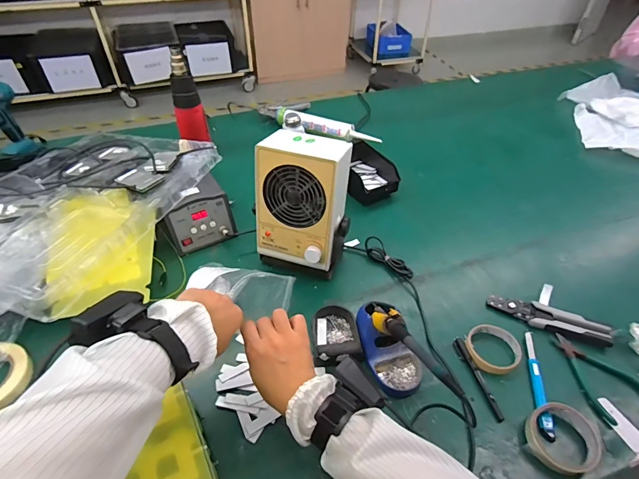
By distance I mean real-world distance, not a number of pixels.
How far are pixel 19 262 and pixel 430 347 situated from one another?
686mm

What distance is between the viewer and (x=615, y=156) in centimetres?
103.0

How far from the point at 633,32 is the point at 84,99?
2887 millimetres

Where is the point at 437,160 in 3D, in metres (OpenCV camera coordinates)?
(0.326, -0.218, 1.058)

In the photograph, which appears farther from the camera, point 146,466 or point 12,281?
point 12,281

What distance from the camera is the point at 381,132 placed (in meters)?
1.12

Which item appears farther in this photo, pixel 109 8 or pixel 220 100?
pixel 220 100

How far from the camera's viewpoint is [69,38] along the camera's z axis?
88.92 inches

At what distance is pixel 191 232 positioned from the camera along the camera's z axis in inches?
30.06

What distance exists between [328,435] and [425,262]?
0.43 m

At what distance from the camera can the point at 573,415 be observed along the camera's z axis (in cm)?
52.3

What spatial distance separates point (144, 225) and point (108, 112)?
7.253 ft

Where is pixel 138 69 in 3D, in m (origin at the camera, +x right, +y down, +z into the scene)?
(-1.128, -1.063, 2.427)

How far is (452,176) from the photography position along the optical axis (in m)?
1.00

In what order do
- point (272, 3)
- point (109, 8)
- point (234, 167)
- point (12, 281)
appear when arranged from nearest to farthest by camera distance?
point (12, 281) < point (234, 167) < point (109, 8) < point (272, 3)

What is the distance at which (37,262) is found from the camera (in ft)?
2.07

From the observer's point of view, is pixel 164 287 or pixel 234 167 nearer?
pixel 164 287

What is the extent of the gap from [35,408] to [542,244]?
0.87 metres

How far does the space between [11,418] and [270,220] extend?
47.6cm

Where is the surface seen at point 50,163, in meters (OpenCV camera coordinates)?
(-0.573, -0.160, 0.823)

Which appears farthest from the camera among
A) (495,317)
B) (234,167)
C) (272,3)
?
(272,3)

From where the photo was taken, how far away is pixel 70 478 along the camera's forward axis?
22.4 cm

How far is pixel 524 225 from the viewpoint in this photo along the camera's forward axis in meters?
0.85
